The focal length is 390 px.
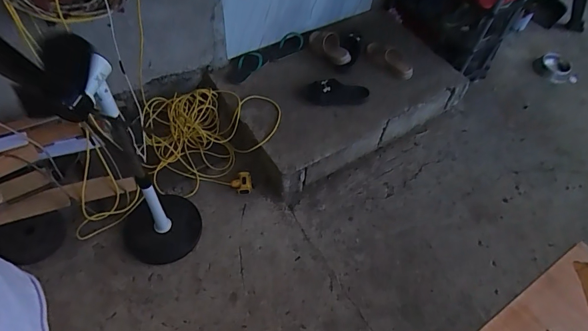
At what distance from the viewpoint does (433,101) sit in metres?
1.667

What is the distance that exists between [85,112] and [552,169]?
1.867 metres

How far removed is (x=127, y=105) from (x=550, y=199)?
184.2 cm

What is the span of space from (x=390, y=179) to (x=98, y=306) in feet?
3.979

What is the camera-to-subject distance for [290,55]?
1.765m

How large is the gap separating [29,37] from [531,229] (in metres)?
1.920

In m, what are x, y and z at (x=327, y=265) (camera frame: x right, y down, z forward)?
(0.123, 0.373, 1.445)

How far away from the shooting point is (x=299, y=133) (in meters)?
1.551

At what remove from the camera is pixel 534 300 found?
610mm

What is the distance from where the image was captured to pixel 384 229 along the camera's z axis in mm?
1534

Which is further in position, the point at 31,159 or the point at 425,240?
the point at 425,240

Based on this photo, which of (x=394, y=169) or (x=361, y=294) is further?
(x=394, y=169)

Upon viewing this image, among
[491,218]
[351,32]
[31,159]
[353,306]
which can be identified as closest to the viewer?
[31,159]

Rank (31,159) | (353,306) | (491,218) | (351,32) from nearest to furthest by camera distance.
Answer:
(31,159)
(353,306)
(491,218)
(351,32)

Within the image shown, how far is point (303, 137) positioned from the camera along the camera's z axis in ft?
5.032

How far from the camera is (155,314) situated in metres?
1.321

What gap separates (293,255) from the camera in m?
1.460

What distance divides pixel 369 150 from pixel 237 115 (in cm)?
58.4

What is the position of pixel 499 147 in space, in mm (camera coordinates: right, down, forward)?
(945, -81, 1791)

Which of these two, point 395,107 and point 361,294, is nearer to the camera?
point 361,294

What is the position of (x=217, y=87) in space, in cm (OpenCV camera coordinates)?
(-34.8, -35.7, 177.1)

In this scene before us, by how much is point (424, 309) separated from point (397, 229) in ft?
1.004

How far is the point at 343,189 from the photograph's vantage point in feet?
5.360
